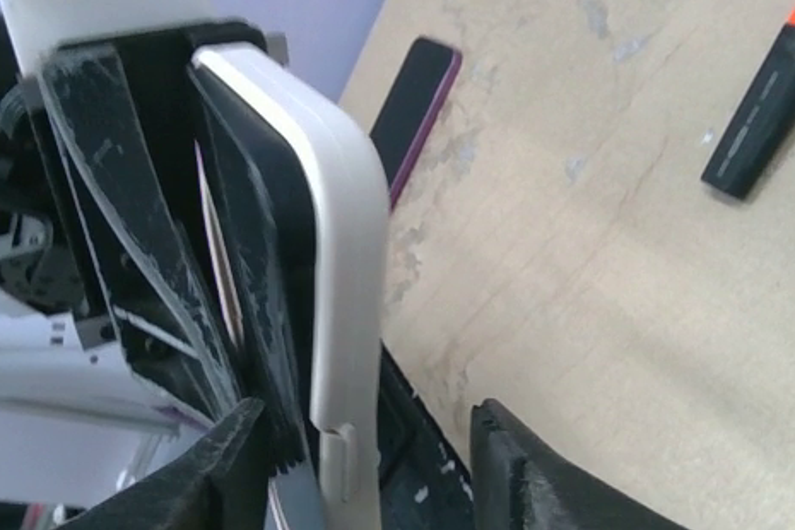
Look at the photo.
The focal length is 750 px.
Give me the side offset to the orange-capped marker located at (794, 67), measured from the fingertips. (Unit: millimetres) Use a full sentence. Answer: The side-to-side move that centers the gripper on the orange-capped marker located at (794, 67) is 177 mm to the right.
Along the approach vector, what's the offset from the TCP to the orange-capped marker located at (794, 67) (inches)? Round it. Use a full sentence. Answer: The axial distance from the jaws to the orange-capped marker located at (794, 67) is 8 in.
